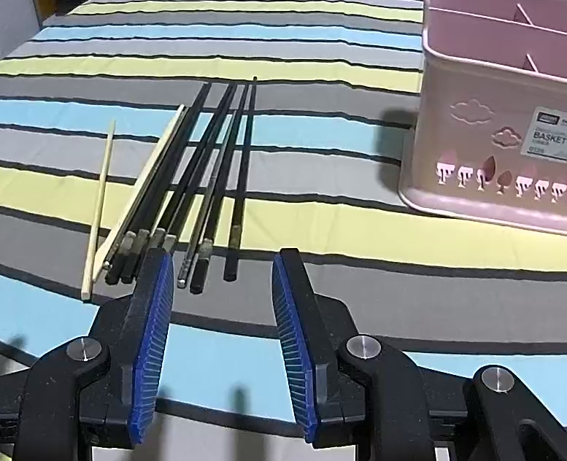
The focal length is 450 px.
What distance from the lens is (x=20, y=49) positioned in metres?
0.502

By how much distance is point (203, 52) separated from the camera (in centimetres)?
46.9

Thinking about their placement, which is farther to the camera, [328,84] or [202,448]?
[328,84]

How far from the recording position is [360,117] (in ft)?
1.227

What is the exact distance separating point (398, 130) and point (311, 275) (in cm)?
16.9

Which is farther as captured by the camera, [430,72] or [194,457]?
[430,72]

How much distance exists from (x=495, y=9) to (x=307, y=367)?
0.986 feet

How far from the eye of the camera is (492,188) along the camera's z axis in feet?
0.902

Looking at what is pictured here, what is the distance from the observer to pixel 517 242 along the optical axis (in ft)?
0.900

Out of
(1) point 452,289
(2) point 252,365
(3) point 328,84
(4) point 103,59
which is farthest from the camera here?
(4) point 103,59

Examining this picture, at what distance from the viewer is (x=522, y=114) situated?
9.08 inches

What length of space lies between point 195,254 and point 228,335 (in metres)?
0.061

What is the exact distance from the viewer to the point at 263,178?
1.056ft

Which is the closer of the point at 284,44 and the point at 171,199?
the point at 171,199

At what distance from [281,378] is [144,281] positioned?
0.134 metres

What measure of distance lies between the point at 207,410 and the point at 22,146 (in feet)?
0.967

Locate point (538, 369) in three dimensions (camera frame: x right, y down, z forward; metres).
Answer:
(0.140, 0.081, 0.210)

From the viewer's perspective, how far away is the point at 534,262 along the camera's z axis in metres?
0.260

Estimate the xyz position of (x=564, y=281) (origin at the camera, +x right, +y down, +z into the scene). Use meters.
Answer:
(0.181, 0.041, 0.248)

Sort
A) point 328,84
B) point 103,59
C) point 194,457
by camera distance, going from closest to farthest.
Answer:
point 194,457 < point 328,84 < point 103,59

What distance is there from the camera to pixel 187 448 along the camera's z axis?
0.625 feet

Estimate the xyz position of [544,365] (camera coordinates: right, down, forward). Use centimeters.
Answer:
(14.5, 8.0, 21.2)

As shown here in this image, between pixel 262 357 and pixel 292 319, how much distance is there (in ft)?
0.448
